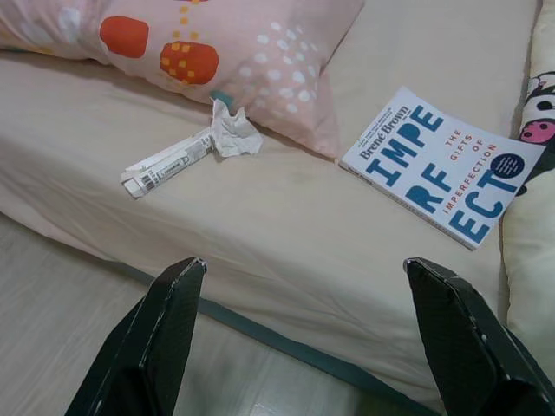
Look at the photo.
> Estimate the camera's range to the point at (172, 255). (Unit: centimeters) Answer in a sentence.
In this image, the depth of the point at (172, 255) is roughly 47.0 centimeters.
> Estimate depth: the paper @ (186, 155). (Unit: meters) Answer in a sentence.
Seen from the camera, the paper @ (186, 155) lies at a depth of 0.452 meters.
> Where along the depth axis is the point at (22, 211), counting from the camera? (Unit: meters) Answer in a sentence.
Relative to the camera, the point at (22, 211) sits at a depth of 0.580 meters.
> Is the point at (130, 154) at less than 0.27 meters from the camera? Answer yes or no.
No
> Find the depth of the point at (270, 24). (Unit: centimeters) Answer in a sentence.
The camera is separated from the point at (270, 24) by 43.8 centimeters.
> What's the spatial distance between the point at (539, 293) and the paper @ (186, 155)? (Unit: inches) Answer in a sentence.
Going straight from the point at (539, 293) to the paper @ (186, 155) covers 16.9 inches.
